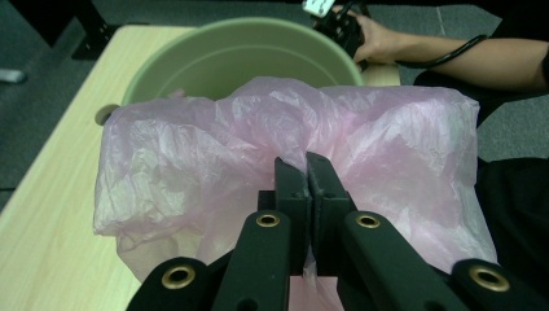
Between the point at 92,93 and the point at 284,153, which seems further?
the point at 92,93

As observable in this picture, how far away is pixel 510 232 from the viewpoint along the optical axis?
399 millimetres

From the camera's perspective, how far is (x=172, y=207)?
5.15 inches

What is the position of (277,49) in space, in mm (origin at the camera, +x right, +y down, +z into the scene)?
(3, -119, 316)

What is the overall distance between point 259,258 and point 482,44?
22.39 inches

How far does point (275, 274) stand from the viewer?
55 mm

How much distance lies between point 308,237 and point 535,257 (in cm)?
45.2

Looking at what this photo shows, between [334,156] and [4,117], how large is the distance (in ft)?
6.346

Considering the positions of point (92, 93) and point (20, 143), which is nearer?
point (92, 93)

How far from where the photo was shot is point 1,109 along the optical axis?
1.461 m

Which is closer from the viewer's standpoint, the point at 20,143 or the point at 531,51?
the point at 531,51

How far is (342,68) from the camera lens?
0.908 feet

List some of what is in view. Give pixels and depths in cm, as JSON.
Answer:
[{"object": "green bin", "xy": [246, 55], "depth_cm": 32.4}, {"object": "crinkled pink bag", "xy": [214, 149], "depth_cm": 12.4}]

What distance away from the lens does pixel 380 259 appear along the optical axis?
2.26 inches

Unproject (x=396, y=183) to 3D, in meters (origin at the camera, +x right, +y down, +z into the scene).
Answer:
(0.058, 0.013, 0.133)

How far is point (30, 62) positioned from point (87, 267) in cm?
185.6

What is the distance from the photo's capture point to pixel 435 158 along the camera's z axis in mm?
134

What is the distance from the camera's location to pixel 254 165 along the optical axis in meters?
0.125
